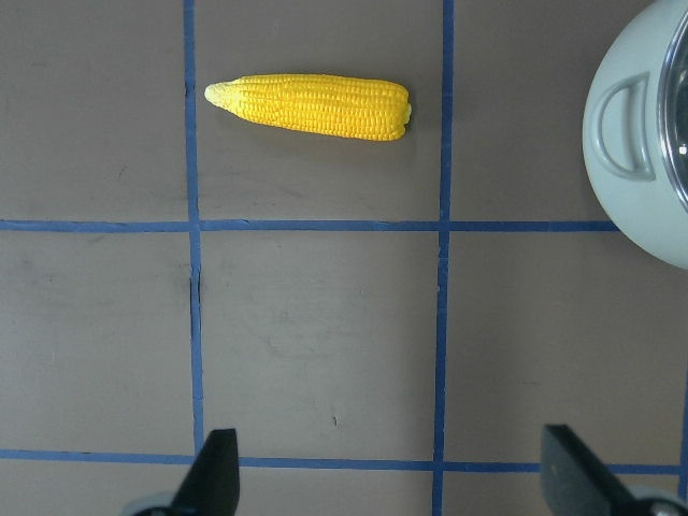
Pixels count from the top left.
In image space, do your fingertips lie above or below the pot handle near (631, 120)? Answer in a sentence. In the image, the fingertips are below the pot handle near (631, 120).
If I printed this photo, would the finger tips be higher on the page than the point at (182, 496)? Yes.
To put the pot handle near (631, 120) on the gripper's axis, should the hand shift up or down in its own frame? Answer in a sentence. In the gripper's frame, pointing straight at the pot handle near (631, 120) requires the gripper to move up.
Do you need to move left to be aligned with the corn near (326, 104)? yes
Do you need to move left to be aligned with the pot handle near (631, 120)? no
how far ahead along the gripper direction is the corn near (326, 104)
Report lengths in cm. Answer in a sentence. In the gripper's forward direction, the gap from the tips to the corn near (326, 104) measures 27.8cm.
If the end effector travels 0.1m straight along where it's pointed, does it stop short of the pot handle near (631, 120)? yes
